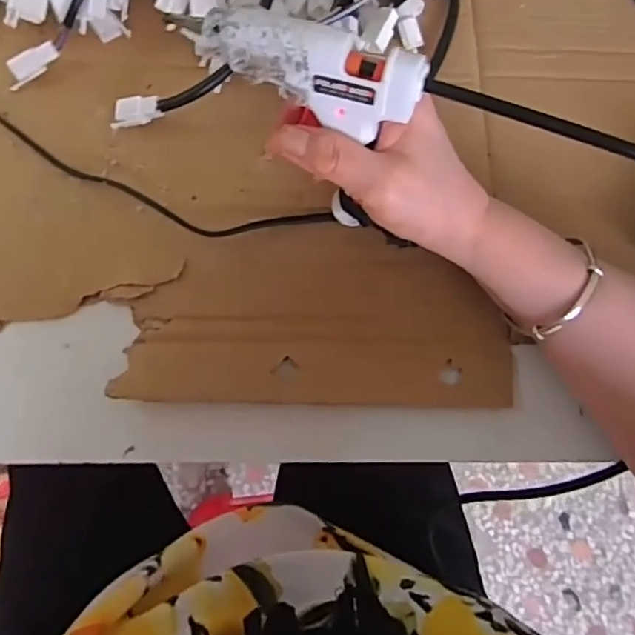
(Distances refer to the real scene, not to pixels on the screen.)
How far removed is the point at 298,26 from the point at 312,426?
0.216m

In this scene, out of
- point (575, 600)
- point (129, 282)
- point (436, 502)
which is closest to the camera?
point (129, 282)

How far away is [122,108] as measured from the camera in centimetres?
35.3

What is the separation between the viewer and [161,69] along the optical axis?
1.242ft

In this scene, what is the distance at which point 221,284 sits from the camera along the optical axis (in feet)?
1.154

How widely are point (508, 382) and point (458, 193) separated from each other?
0.405 feet

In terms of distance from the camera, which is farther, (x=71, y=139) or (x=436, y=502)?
(x=436, y=502)

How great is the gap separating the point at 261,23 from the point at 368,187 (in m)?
0.088

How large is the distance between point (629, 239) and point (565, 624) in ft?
3.056

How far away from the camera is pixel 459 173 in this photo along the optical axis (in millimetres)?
284

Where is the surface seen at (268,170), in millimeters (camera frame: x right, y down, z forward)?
(-31, -96, 368)

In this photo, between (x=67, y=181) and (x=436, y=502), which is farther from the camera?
(x=436, y=502)

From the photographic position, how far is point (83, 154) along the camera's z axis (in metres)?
0.360

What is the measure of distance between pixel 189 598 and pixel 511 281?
20.8 cm

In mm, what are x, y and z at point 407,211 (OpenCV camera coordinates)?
(43, -53, 277)

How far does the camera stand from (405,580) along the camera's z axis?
325mm

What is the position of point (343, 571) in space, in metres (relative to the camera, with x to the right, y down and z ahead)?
(0.014, 0.127, 0.340)

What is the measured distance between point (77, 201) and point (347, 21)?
0.209 meters

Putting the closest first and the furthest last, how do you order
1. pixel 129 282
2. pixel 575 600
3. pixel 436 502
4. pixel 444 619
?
pixel 444 619 < pixel 129 282 < pixel 436 502 < pixel 575 600

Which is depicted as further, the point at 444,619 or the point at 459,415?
the point at 459,415

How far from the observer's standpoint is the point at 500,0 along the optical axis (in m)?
0.400

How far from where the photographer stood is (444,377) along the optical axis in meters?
0.350

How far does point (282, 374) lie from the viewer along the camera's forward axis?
345 millimetres
